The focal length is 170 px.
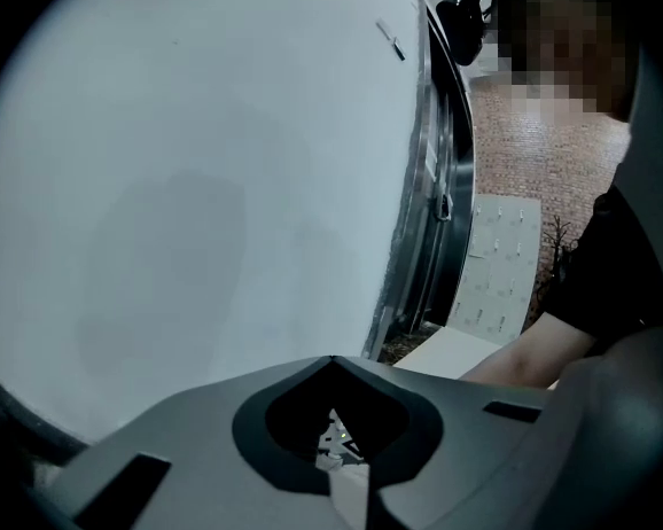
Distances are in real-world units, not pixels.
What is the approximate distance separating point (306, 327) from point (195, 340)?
18.8 centimetres

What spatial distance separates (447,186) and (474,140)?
201.7 cm

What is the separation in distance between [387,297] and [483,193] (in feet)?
8.75

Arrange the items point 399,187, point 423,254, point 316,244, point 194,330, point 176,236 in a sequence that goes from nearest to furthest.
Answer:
point 176,236 → point 194,330 → point 316,244 → point 399,187 → point 423,254

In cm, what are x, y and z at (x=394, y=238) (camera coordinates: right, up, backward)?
(18.4, 8.0, -48.8)

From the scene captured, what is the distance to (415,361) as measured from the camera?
82.3 cm

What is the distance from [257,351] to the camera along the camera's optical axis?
256 millimetres

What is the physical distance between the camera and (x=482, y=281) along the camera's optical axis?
1.64 meters

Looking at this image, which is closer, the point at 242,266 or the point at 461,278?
the point at 242,266

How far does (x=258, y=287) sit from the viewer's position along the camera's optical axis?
0.24 m

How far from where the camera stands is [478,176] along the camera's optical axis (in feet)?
6.41

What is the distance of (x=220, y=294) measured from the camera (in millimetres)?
207

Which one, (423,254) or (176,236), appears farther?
(423,254)

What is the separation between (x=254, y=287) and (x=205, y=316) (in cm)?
7.7

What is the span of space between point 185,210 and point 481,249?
2.53m

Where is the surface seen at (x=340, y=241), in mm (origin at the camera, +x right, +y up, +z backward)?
(17, 47, -338)

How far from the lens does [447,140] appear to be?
3.973 ft

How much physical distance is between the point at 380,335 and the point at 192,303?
0.49 meters

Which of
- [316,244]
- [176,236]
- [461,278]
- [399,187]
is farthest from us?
[461,278]

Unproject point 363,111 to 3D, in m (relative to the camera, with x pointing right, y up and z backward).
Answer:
(0.071, 0.353, -0.316)

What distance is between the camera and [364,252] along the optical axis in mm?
401

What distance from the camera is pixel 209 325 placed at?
0.659 feet

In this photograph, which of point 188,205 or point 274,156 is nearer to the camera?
point 188,205
